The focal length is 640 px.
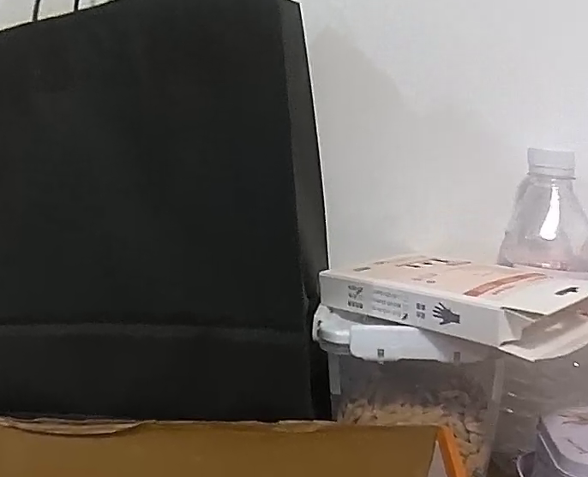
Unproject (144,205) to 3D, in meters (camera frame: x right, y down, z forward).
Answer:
(-0.083, -0.021, 0.357)

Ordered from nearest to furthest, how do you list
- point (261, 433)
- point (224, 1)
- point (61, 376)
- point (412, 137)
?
point (224, 1) → point (261, 433) → point (61, 376) → point (412, 137)

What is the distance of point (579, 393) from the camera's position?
0.39m

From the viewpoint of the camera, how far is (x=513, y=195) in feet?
1.42

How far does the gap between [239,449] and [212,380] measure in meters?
0.04

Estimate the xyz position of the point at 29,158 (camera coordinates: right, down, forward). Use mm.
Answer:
(-159, -56, 370)

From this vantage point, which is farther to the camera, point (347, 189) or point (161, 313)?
point (347, 189)

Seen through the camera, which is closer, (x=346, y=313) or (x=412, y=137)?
(x=346, y=313)

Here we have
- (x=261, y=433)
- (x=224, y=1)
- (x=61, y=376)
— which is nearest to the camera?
(x=224, y=1)

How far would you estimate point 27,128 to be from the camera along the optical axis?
0.37 m

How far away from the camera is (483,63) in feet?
1.38

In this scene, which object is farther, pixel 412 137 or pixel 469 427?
pixel 412 137

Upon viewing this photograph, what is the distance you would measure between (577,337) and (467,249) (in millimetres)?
150

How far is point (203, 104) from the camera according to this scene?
13.30 inches

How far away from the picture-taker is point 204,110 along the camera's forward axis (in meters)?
0.34

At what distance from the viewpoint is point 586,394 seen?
38.7 cm

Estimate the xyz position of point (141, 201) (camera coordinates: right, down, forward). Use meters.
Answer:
(-0.085, -0.023, 0.356)

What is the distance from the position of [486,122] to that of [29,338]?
34.0 cm

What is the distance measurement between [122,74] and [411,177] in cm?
20.6

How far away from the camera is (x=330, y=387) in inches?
14.45

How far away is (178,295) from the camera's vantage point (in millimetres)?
361

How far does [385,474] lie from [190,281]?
0.517 feet

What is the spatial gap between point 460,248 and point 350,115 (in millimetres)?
120
